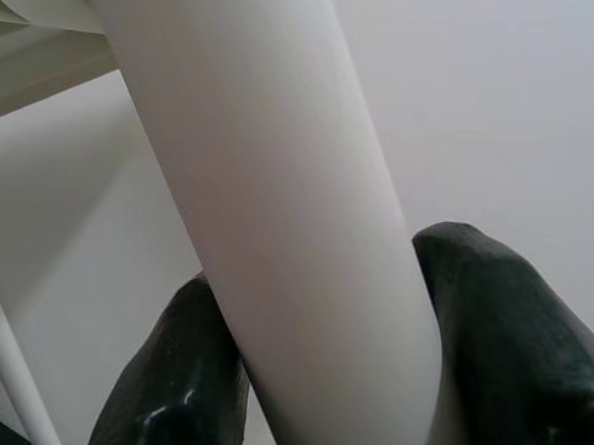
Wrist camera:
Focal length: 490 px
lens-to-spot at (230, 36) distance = 2 inches
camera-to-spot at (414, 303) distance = 3 inches
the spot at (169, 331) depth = 3 inches
